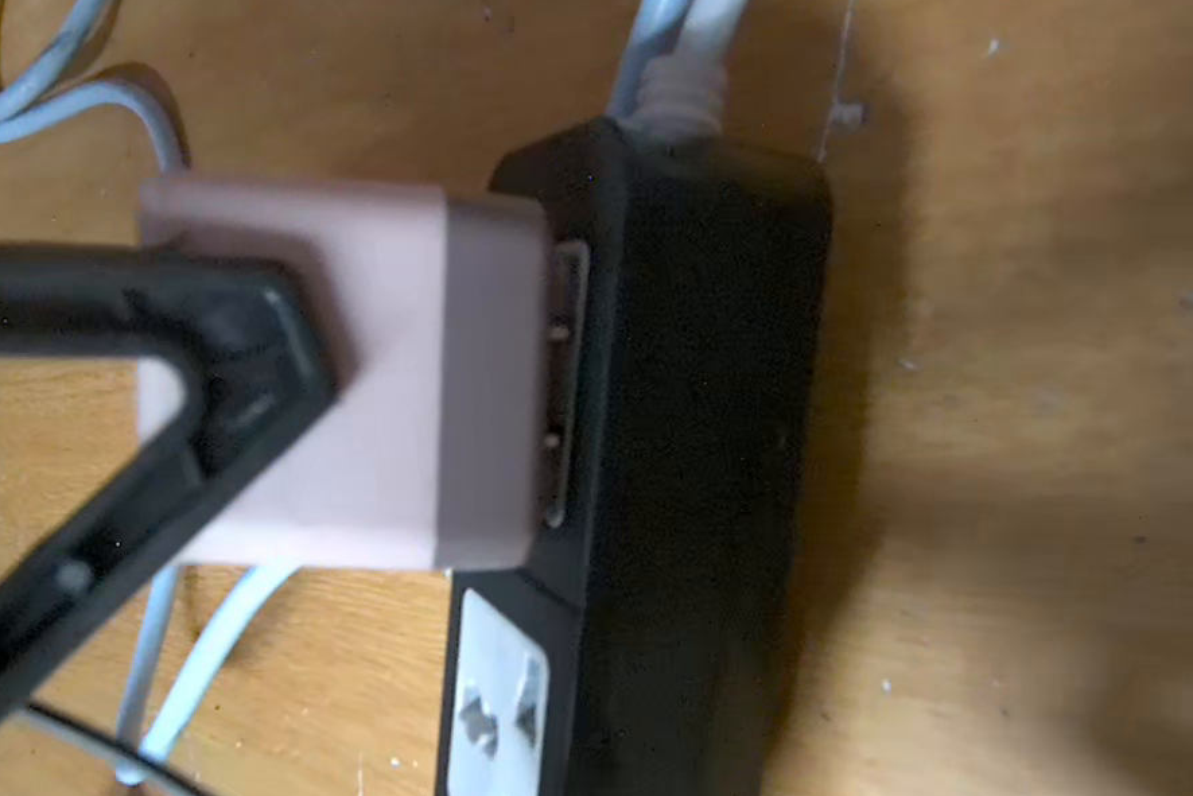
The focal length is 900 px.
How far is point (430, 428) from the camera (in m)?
0.101
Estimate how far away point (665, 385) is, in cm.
10.7
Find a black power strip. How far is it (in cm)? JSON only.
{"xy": [613, 688], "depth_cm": 11.1}
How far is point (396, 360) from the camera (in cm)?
9.9
